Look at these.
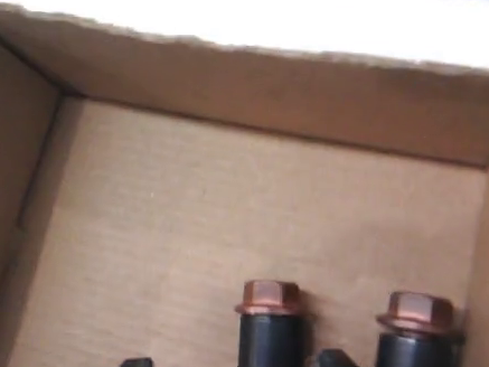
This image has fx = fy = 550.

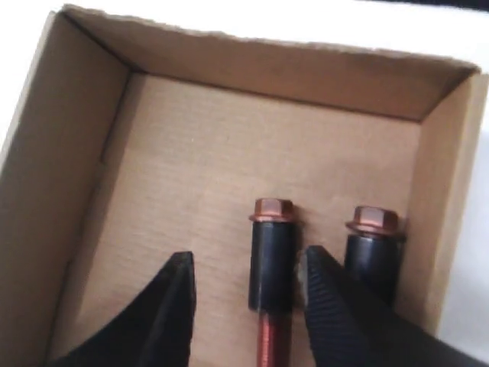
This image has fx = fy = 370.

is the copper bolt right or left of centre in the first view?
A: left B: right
B
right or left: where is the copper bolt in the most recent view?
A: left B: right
B
